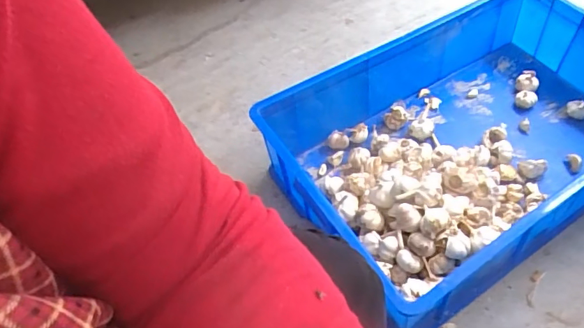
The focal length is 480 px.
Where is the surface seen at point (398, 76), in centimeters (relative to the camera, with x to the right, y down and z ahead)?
(22.4, -18.4, 96.4)

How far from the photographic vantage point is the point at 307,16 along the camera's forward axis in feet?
3.947

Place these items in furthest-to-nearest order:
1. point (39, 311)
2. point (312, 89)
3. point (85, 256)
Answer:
point (312, 89) → point (85, 256) → point (39, 311)

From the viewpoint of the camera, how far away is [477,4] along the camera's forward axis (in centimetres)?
91.8

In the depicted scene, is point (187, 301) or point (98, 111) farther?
point (187, 301)

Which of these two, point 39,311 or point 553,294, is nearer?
point 39,311

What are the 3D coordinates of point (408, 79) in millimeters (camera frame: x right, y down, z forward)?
(253, -183, 992)

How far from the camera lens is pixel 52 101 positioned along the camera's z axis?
0.195 meters

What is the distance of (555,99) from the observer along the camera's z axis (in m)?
0.940

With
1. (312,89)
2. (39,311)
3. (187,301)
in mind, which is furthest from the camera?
(312,89)

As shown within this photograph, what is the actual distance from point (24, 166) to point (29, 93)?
28 millimetres

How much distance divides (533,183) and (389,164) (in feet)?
0.884

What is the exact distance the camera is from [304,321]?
255mm

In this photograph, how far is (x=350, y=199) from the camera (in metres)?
0.810

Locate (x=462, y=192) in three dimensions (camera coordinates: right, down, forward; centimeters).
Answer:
(28.5, 4.8, 76.4)

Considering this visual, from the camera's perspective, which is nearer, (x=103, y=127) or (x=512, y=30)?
(x=103, y=127)

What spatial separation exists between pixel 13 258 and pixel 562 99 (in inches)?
40.16

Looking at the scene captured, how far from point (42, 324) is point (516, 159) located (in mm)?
845

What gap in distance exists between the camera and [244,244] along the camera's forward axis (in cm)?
27.9

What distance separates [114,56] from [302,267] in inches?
5.81

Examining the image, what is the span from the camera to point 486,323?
72.4 centimetres

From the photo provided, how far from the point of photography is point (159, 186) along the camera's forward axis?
246mm

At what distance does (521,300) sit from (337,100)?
0.493m
